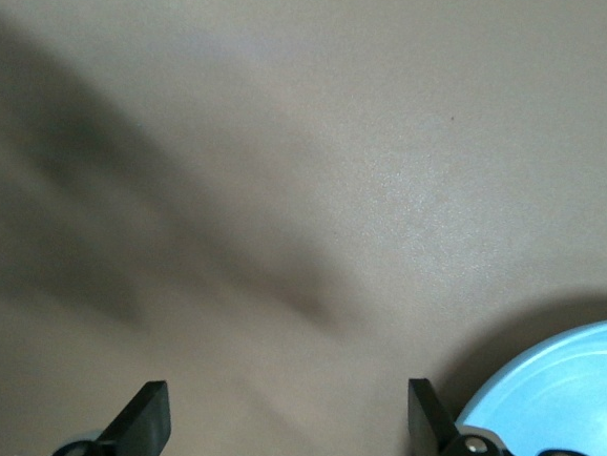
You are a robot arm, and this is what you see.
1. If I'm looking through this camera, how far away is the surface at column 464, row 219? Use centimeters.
20
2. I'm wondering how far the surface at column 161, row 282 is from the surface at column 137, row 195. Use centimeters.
4
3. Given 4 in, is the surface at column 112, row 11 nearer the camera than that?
No.
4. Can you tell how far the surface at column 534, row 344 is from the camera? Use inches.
8
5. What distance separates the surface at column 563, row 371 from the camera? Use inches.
8
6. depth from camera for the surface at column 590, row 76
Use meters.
0.19
